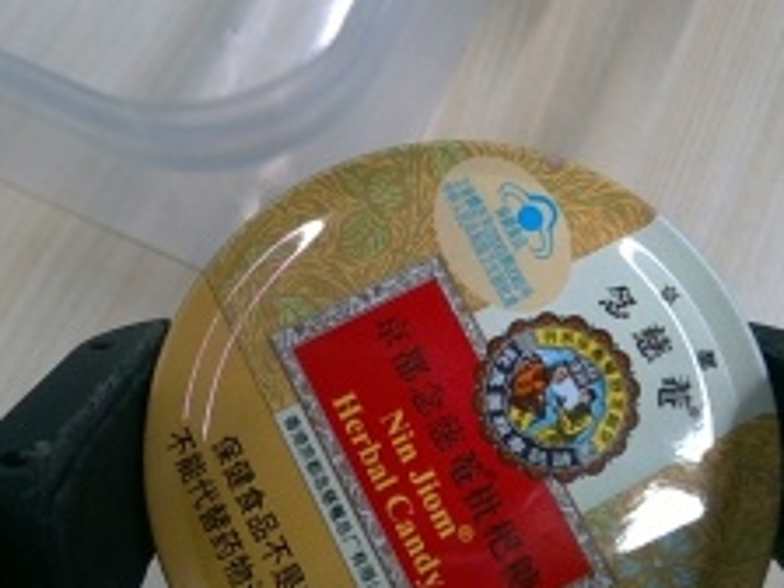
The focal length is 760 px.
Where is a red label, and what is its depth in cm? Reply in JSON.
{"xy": [488, 551], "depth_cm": 7.4}
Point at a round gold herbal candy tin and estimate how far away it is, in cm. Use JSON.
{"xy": [460, 442], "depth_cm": 7.6}
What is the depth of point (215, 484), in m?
0.076
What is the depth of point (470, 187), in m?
0.081
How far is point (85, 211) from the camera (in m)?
0.227
